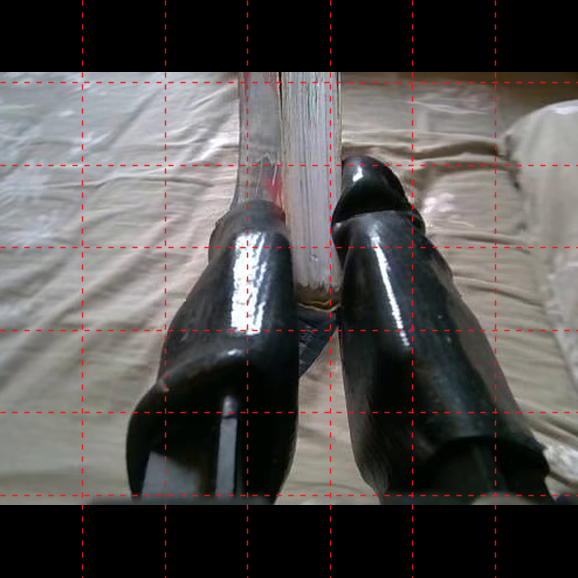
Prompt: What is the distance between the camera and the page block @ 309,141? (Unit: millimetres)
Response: 80 millimeters.

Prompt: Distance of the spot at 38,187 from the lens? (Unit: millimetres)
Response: 614 millimeters.

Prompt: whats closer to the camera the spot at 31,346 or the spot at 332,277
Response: The spot at 332,277.

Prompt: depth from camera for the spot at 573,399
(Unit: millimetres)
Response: 412 millimeters.

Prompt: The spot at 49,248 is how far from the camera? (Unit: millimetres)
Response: 547 millimeters.

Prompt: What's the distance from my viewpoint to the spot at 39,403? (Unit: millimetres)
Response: 428 millimeters.

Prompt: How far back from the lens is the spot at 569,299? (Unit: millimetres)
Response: 431 millimeters.

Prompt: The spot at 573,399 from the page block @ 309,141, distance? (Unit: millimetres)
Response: 435 millimeters.

